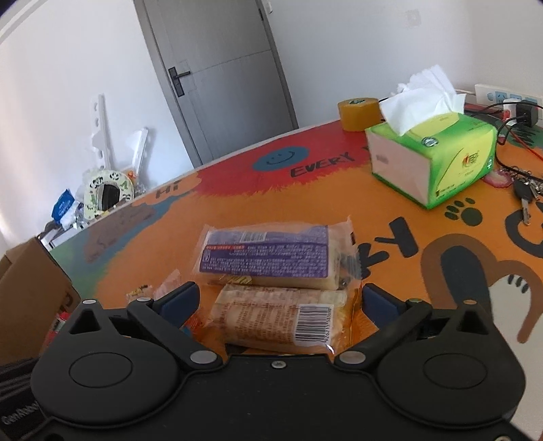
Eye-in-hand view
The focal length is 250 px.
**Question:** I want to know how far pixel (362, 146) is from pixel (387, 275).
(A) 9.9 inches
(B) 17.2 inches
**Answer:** (A) 9.9 inches

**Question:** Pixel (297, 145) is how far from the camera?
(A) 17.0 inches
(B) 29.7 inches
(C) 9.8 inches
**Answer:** (A) 17.0 inches

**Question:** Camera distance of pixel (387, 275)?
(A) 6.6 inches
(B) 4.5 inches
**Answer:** (A) 6.6 inches

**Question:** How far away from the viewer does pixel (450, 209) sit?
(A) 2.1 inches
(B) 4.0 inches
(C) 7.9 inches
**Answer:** (C) 7.9 inches

